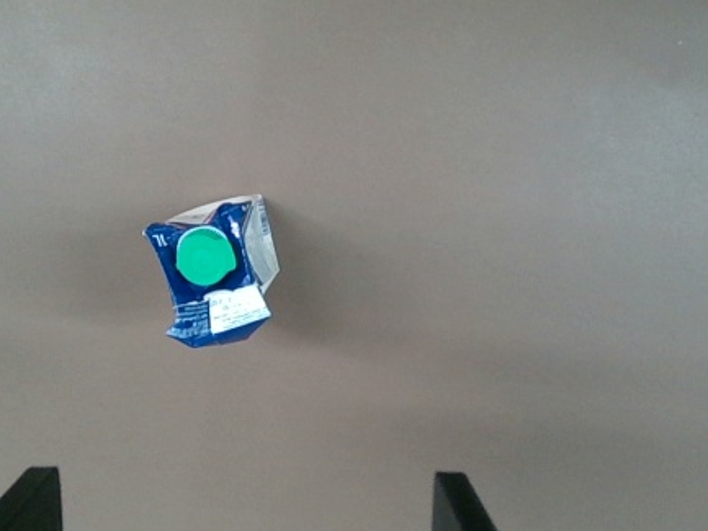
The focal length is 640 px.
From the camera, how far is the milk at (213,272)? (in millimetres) 356 mm
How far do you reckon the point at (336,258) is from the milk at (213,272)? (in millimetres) 214 mm
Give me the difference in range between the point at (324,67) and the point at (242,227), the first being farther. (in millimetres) 162 mm
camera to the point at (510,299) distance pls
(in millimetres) 579 mm
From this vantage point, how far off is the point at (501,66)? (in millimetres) 551 mm
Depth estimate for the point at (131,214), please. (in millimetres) 538 mm
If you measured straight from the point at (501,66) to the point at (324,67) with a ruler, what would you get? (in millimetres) 151 mm
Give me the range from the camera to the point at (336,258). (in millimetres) 560 mm
